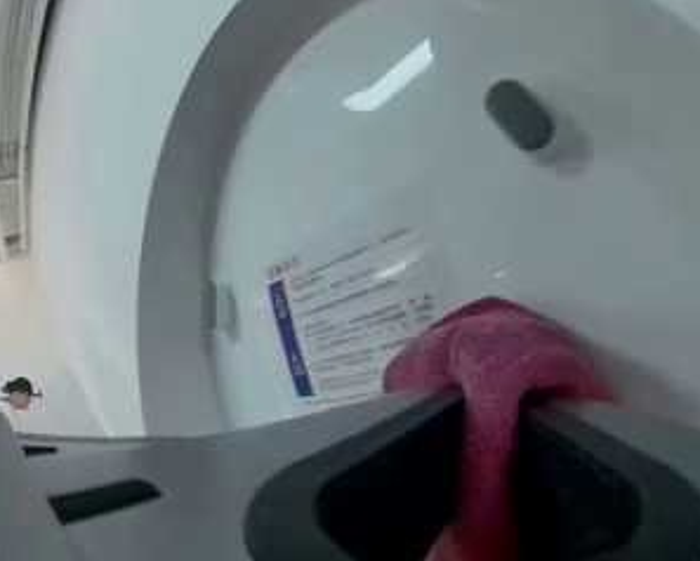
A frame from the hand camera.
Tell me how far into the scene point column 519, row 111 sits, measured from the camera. About 11.8 cm.
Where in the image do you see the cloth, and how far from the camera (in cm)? column 479, row 352, 10.7 cm
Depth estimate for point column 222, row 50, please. About 24.7 cm.
